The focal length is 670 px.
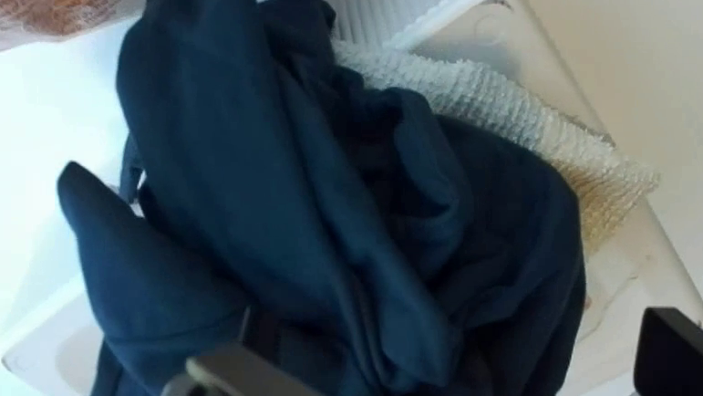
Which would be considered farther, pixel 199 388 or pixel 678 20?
pixel 678 20

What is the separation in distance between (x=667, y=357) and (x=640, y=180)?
18.0 cm

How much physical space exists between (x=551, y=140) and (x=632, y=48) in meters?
0.255

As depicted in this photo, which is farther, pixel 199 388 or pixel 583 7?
pixel 583 7

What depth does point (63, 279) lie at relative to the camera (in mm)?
385

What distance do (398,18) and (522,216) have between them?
0.123 meters

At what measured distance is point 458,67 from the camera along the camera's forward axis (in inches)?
10.87

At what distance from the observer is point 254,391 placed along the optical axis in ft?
0.339

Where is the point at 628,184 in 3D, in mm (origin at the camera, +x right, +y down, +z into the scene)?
(126, -6, 308)

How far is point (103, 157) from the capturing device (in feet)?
1.680

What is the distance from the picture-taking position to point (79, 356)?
399mm

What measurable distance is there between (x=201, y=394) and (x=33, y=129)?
1.472ft

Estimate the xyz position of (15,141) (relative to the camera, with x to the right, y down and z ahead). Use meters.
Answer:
(-0.254, -0.042, 0.501)

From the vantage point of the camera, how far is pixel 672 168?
21.98 inches

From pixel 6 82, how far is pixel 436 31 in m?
0.328

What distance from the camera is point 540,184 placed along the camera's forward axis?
26.3cm

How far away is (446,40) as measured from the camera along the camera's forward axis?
312mm

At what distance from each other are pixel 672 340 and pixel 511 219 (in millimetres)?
115

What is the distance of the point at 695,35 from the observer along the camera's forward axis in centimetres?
49.7

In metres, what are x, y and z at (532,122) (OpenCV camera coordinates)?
(0.075, -0.031, 0.284)
